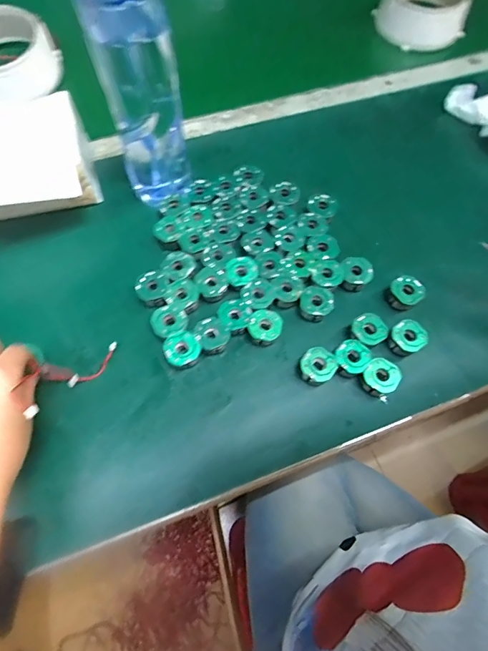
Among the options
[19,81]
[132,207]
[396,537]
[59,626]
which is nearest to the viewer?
[396,537]

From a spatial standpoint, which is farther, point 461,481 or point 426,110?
point 461,481

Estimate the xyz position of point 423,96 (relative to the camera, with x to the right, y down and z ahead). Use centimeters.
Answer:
(25.0, -31.7, 55.3)

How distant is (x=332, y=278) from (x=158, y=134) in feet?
0.70

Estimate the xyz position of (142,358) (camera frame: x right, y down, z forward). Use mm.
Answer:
(-95, 31, 375)

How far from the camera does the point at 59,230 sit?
450 millimetres

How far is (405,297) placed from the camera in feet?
1.29

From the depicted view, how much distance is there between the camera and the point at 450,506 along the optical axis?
44.50 inches

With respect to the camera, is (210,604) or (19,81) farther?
(210,604)

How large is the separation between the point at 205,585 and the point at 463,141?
104.3 cm

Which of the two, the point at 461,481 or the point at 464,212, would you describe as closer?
the point at 464,212

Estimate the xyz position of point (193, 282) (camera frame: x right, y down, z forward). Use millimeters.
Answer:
(-49, -42, 390)

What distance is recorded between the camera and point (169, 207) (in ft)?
1.41

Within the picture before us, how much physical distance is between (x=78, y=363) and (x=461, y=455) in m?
1.08

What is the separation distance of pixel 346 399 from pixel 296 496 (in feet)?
0.51

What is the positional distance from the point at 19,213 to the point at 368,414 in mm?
424

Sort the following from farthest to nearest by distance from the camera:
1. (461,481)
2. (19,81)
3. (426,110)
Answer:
(461,481) → (426,110) → (19,81)

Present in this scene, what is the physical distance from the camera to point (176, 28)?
1050 mm

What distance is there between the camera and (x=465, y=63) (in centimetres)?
58.9

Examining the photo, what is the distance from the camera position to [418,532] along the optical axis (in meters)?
0.31

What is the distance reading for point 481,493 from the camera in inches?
39.92

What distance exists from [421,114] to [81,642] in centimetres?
120.3

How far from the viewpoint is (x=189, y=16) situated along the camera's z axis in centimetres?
101.1
